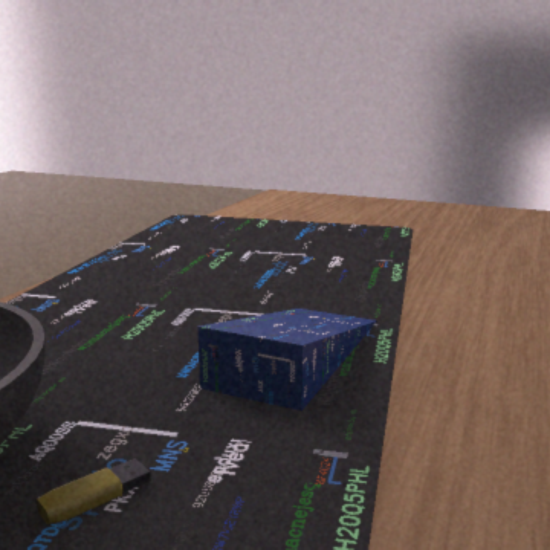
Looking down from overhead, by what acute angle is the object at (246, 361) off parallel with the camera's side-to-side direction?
65°
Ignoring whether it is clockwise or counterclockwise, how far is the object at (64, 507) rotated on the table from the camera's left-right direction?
39°
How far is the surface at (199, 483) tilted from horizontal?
0°
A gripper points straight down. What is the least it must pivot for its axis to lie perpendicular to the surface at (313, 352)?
89°
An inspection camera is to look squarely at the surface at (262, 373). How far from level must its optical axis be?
0°
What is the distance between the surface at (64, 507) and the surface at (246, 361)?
10.8 cm
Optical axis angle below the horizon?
17°
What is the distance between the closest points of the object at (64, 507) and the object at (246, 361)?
7.1 cm
